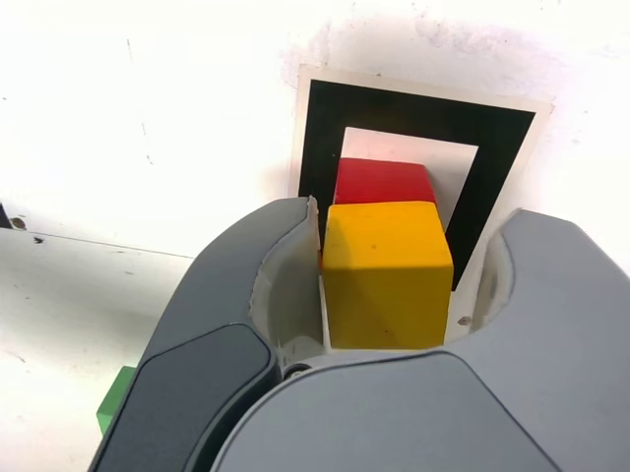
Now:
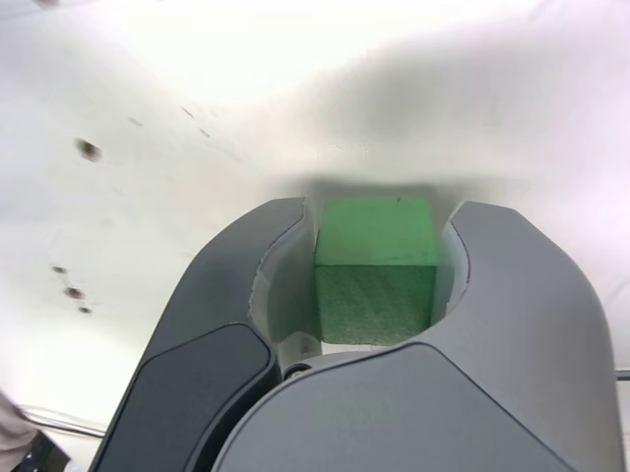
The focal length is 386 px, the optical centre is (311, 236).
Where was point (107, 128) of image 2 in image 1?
out of view
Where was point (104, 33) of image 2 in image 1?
out of view
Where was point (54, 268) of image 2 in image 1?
out of view
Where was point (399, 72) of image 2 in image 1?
[148, 303]
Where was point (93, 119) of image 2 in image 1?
out of view
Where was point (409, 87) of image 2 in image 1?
[155, 310]
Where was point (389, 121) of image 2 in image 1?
[145, 321]
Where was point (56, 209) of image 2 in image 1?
out of view
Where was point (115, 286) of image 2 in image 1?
out of view
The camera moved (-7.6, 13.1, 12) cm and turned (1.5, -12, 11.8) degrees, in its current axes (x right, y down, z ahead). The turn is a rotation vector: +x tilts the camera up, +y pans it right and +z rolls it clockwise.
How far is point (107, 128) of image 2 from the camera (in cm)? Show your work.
Match in image 1: out of view, so can't triangulate
Depth ~ 18.2 cm
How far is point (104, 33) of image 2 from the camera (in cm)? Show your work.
Match in image 1: out of view, so can't triangulate
Depth ~ 15.7 cm
